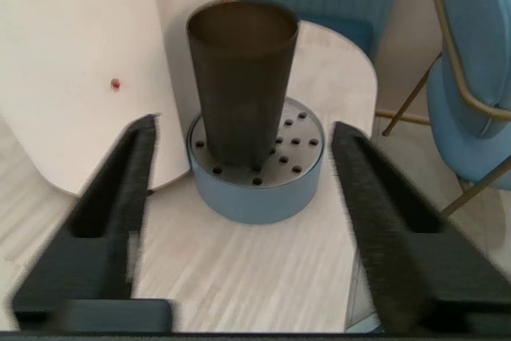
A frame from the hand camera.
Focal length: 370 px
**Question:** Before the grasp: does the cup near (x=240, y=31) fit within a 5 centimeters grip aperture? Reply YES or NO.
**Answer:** NO

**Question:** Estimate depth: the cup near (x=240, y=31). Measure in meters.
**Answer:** 0.296 meters

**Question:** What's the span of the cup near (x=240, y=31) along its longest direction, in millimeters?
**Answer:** 135 millimeters

